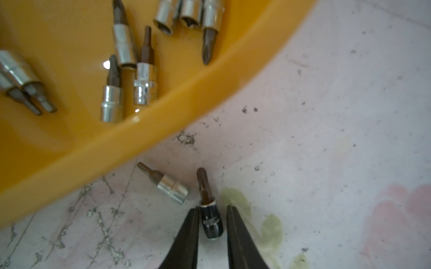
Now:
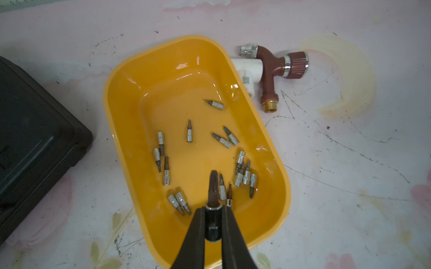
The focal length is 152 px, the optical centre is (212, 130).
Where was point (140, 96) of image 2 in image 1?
out of view
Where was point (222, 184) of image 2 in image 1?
[121, 22]
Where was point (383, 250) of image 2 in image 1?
out of view
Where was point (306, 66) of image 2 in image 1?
out of view
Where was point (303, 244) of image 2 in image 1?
[330, 170]
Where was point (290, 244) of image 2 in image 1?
[301, 170]
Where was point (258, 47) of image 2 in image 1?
out of view
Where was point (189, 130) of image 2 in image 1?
out of view
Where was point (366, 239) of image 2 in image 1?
out of view
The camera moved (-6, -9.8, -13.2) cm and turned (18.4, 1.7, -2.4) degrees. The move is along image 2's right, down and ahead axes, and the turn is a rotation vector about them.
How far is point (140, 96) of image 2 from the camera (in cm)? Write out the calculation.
Match in image 1: out of view, so can't triangulate
Depth by eye ≈ 23.8 cm
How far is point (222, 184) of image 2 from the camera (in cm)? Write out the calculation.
Match in image 1: (121, 22)
Lens distortion: small, but non-square pixels can throw off triangulation
Depth by eye ≈ 21.7 cm
